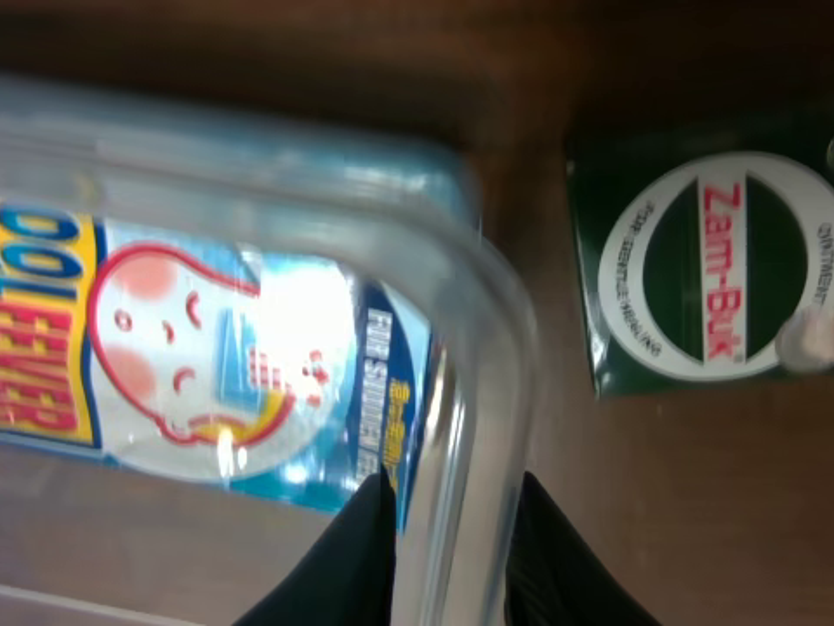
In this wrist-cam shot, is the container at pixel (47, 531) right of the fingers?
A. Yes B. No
B.

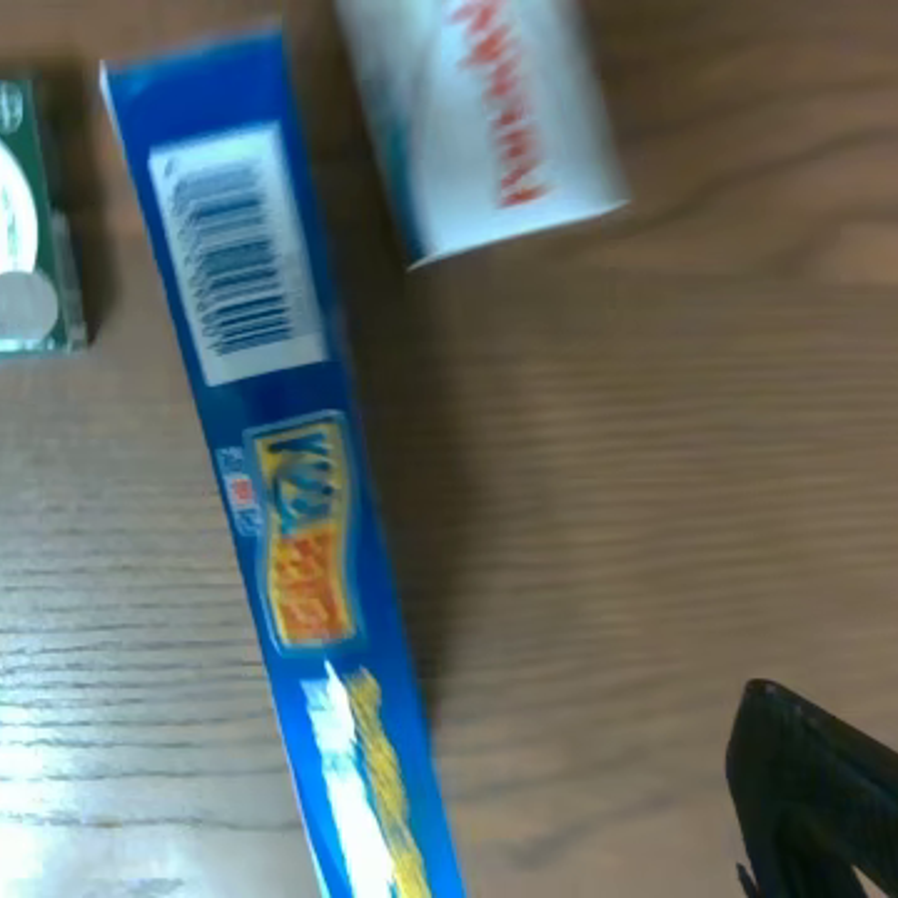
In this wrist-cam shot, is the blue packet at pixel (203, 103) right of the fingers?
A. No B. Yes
A.

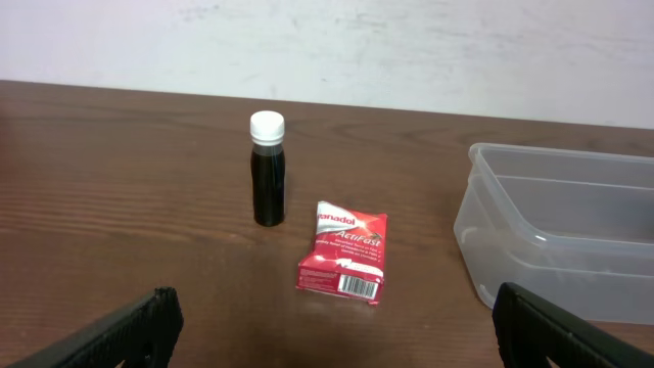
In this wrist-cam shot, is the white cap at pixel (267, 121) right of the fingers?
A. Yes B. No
B.

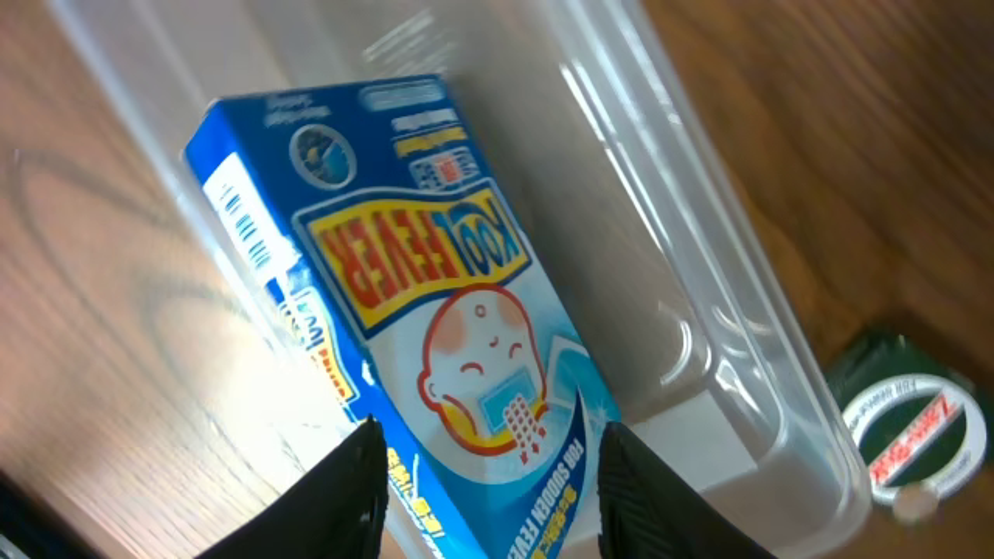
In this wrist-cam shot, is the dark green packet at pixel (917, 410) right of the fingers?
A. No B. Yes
B.

